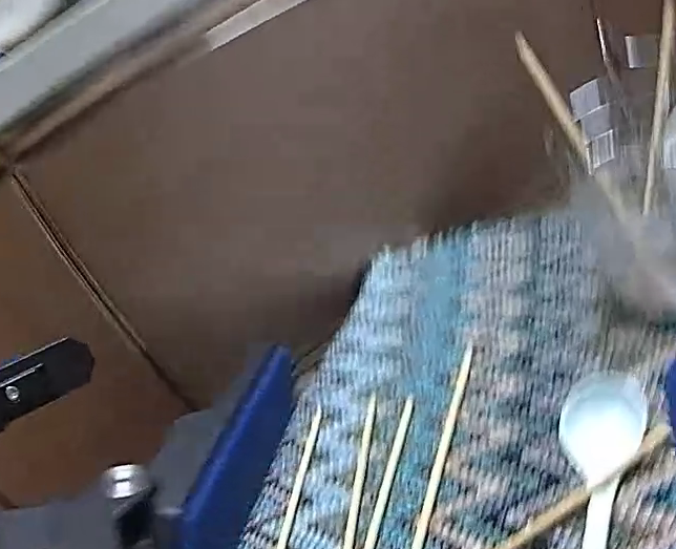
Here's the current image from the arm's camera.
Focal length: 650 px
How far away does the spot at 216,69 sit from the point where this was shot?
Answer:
52.3 cm.
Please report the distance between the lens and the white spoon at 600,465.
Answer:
31.6 cm.
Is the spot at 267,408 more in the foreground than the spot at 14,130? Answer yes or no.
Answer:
Yes.
